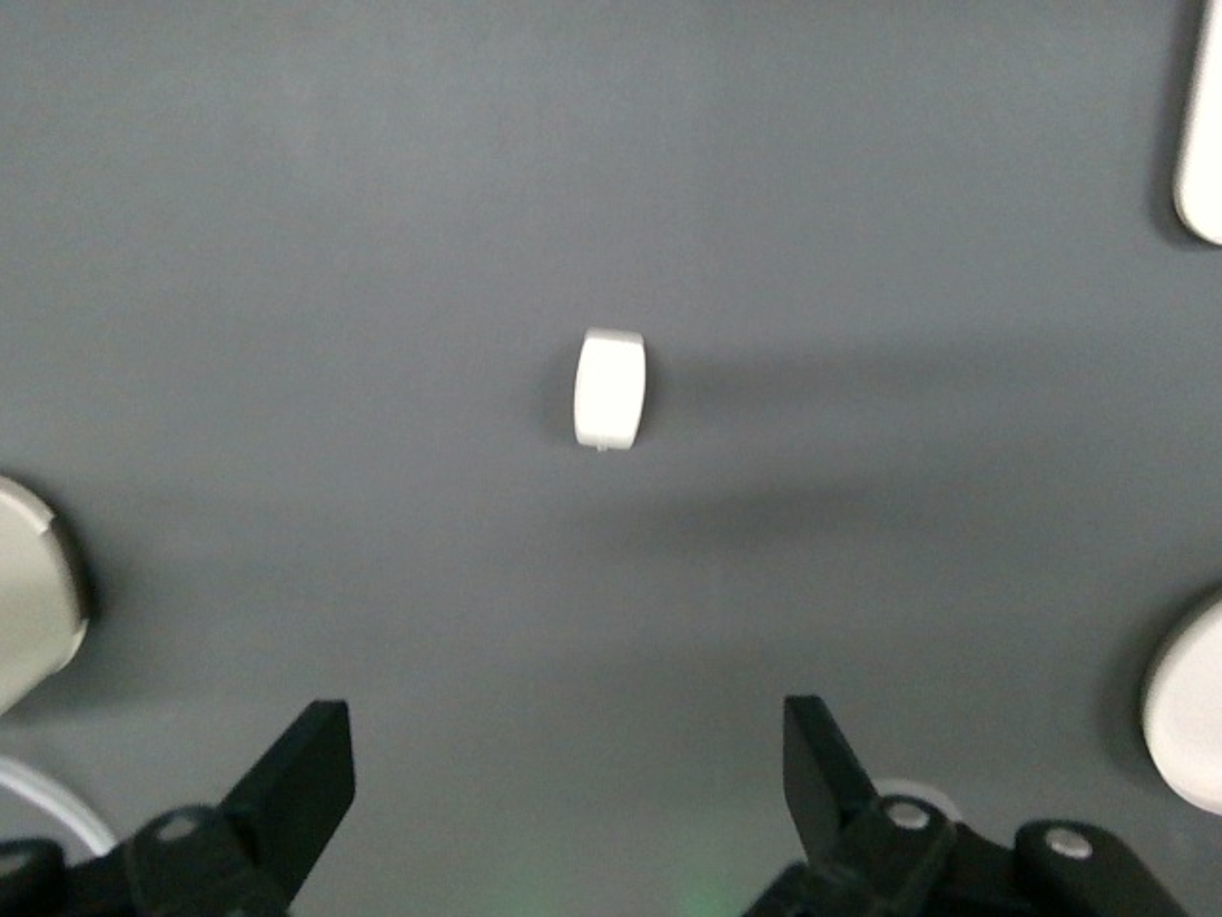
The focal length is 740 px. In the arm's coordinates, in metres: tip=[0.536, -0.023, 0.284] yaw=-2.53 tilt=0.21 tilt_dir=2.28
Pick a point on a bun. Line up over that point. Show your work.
Bun: at (610, 392)
Where the gripper would land: (588, 435)
Offset right in the image: about 0.013 m
Offset up in the image: about 0.025 m
Image right, in the arm's axes = (cos(yaw), sin(yaw)) = (cos(-2.53), sin(-2.53)) = (-0.819, -0.574)
Image up, in the arm's axes = (-sin(yaw), cos(yaw)) = (0.574, -0.819)
Move = offset right * image right + offset up * image up = 0.013 * (-0.819, -0.574) + 0.025 * (0.574, -0.819) = (0.004, -0.028) m
Target = tip + move = (0.536, -0.023) + (0.004, -0.028) = (0.540, -0.051) m
Distance to move = sqrt(0.004^2 + (-0.028)^2) = 0.028 m
Already lined up (within 0.02 m)? 0.028 >= 0.02, so no
